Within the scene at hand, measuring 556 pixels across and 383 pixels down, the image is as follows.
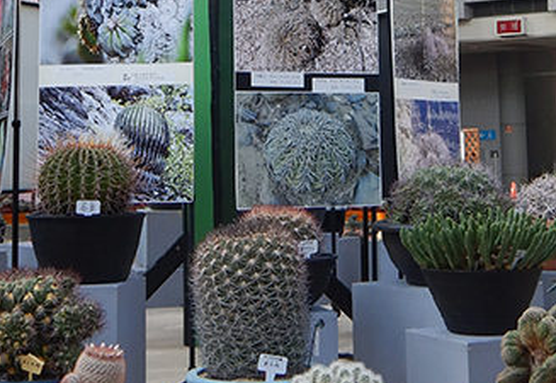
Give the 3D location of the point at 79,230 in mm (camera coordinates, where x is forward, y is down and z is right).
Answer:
(4402, 167, -859)

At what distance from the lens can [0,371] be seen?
11.3ft

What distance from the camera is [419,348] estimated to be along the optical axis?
3637 millimetres

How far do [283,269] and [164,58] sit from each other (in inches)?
79.2

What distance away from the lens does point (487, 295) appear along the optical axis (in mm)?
3389

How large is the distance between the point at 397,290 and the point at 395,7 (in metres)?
1.96

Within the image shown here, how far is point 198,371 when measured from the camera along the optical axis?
11.7 feet

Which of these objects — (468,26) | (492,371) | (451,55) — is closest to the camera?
(492,371)

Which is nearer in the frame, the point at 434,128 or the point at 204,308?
the point at 204,308

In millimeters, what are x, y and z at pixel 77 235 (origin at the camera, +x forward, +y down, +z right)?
(4406, 189, -867)

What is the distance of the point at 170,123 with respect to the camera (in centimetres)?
503

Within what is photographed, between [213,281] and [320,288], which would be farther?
[320,288]

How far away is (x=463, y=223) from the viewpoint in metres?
3.45

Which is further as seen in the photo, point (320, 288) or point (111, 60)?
point (111, 60)

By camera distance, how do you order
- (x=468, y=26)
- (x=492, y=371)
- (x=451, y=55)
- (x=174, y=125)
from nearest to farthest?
1. (x=492, y=371)
2. (x=174, y=125)
3. (x=451, y=55)
4. (x=468, y=26)

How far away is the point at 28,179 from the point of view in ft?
17.7

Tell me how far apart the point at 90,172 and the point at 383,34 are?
2070 mm

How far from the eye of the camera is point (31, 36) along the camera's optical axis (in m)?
5.44

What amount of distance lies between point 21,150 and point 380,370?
7.27 ft

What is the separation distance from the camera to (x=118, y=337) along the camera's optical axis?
4.32 meters

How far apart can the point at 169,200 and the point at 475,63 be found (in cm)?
1409

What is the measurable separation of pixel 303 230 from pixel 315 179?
1117mm

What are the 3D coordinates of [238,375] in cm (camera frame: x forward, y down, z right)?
(344, 62, -13)
